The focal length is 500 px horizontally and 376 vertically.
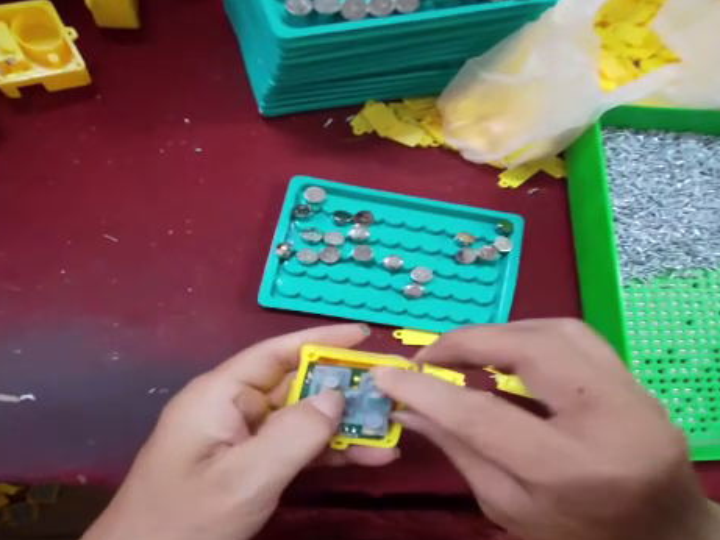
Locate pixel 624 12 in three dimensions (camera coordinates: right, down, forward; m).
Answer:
(0.159, -0.204, 0.349)

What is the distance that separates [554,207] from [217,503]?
269mm

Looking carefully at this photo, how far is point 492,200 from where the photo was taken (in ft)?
0.980

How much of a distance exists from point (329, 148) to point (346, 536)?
0.292 meters

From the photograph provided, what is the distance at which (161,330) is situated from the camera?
0.796 ft

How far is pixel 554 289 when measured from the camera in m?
0.290

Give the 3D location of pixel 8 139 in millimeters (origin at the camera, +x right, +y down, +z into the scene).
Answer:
(-182, -87, 258)

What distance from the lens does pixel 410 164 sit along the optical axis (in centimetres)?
30.0

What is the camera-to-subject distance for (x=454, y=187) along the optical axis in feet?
0.976

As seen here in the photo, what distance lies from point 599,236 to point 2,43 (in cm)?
32.2

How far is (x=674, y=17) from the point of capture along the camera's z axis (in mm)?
333

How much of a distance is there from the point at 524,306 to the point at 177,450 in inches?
8.01

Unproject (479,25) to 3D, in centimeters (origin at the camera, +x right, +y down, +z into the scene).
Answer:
(5.1, -14.3, 25.0)

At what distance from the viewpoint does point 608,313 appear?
0.258 metres

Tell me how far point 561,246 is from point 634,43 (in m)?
0.181

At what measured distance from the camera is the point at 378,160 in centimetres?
29.6

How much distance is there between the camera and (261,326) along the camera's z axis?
0.253 metres
